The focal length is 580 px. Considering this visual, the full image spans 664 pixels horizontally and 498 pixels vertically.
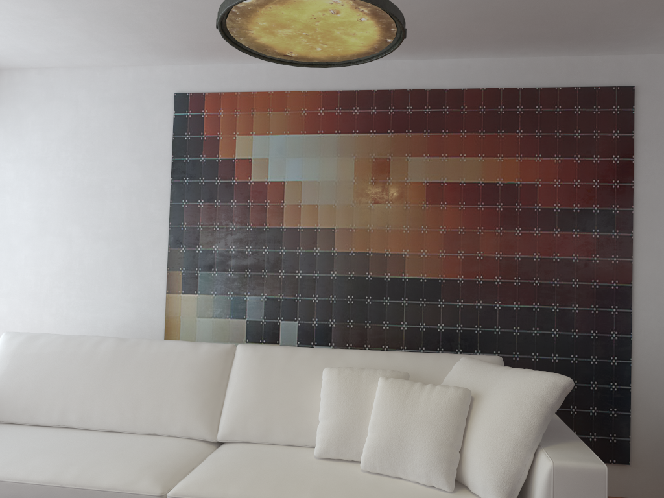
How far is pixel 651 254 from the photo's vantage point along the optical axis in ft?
10.6

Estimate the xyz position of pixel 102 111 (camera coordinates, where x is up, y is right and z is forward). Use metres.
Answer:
(0.90, -1.51, 3.77)

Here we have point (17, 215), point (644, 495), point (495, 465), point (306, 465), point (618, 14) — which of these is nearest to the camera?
point (495, 465)

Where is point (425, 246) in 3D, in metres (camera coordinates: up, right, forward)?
(0.02, 0.55, 3.42)

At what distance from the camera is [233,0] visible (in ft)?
5.19

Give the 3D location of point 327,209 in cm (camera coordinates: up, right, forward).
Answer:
(24, -3, 351)

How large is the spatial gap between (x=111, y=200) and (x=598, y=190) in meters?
2.99

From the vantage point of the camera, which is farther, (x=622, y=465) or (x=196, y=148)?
(x=196, y=148)

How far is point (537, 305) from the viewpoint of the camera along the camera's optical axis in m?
3.31

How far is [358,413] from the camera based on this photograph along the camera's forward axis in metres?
2.42

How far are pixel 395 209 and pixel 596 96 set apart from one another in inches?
51.7

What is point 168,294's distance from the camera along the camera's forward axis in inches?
143

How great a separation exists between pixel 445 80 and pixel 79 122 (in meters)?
2.38

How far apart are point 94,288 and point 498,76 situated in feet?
9.35

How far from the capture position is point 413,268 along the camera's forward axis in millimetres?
3423

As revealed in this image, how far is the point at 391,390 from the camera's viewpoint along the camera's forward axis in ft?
7.77

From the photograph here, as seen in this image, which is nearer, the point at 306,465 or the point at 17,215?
the point at 306,465

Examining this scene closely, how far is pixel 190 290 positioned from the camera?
362 cm

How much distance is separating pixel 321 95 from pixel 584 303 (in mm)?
1978

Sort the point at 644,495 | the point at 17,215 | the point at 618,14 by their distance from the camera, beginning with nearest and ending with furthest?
the point at 618,14, the point at 644,495, the point at 17,215

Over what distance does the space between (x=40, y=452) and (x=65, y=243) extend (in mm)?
1714

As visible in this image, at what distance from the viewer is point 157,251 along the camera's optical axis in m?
3.68
